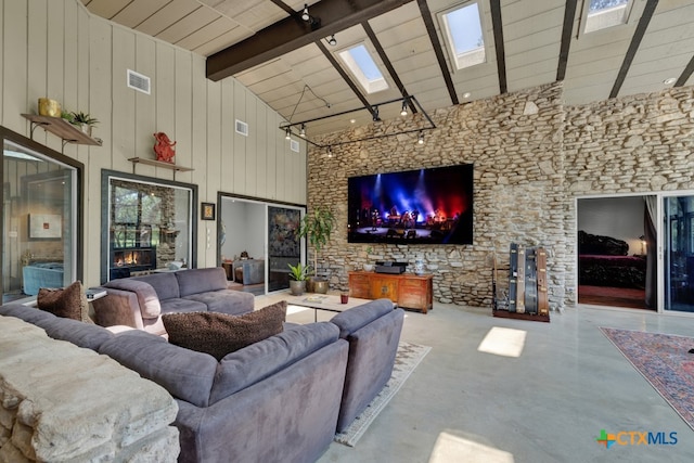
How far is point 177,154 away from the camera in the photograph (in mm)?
4902

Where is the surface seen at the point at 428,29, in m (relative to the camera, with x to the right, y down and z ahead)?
(1.12, -2.77, 4.31)

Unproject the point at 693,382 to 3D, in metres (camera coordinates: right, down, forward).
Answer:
(3.12, 1.36, 2.82)

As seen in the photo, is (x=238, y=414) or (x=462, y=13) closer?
(x=238, y=414)

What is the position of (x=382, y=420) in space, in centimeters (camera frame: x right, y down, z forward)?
(25, 136, 226)

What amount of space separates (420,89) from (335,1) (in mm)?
2317

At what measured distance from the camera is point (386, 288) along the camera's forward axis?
19.2 feet

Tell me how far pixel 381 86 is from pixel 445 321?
4218 mm

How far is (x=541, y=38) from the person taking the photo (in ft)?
14.3

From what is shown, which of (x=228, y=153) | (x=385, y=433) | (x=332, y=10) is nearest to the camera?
(x=385, y=433)

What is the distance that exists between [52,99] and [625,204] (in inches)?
453

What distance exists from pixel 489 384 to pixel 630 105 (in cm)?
558

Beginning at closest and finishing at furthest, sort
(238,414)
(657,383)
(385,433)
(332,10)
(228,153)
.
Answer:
1. (238,414)
2. (385,433)
3. (657,383)
4. (332,10)
5. (228,153)

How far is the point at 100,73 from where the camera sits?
155 inches

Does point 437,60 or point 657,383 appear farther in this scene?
point 437,60

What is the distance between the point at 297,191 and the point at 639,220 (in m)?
8.76

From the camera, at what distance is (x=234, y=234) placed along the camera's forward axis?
8742mm

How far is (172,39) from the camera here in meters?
4.68

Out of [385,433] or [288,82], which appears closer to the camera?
[385,433]

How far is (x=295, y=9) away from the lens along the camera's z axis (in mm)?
4059

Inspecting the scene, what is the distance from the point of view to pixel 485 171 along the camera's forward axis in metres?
5.80

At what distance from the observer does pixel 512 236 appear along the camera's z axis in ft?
18.3

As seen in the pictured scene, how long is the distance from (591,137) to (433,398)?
564 cm
